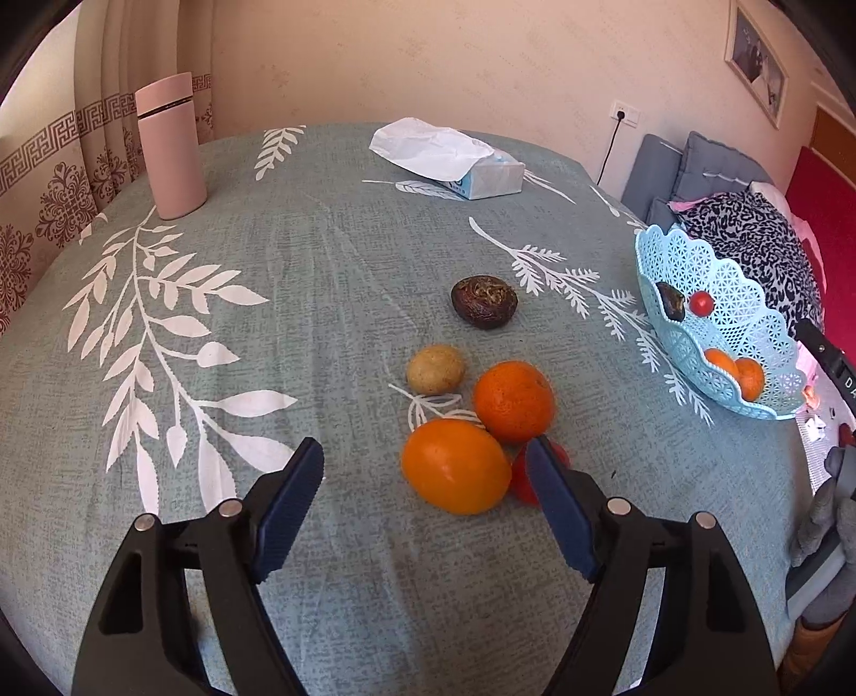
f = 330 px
### Printing this photo line by line beginning at the top, would the orange-yellow fruit at 453,462 start printing earlier than the dark wrinkled passion fruit at 482,300?
no

### Suppose the light blue lattice basket at 682,264 and a cup placed at the exact middle of the image trade positions. Which way does the cup travel, right or left?
right

### Is `depth(the orange-yellow fruit at 453,462) - depth(the dark wrinkled passion fruit at 482,300)` negative or positive?
negative

### To make 'the dark wrinkled passion fruit at 482,300 is ___ the camera than the orange-yellow fruit at 453,462' false, which would you put in the blank, farther from or closer to?
closer to

